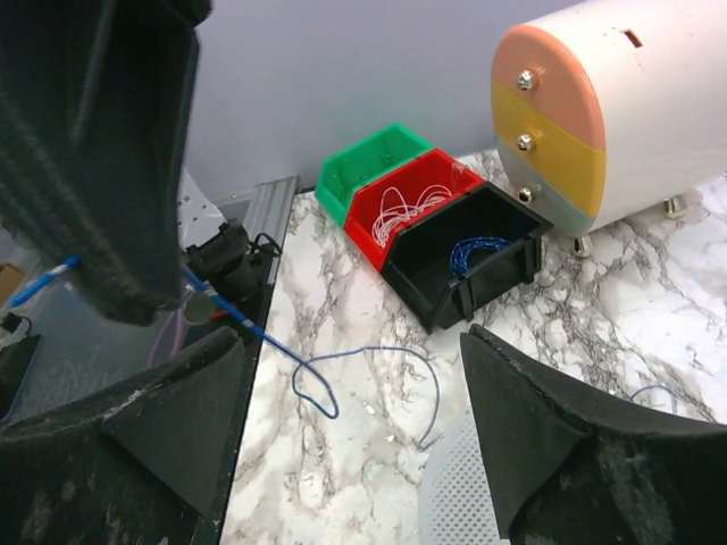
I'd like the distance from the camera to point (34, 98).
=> It's about 8.0 cm away.
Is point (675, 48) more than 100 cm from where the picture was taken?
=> No.
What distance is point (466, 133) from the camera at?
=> The camera is 79.2 cm from point (466, 133).
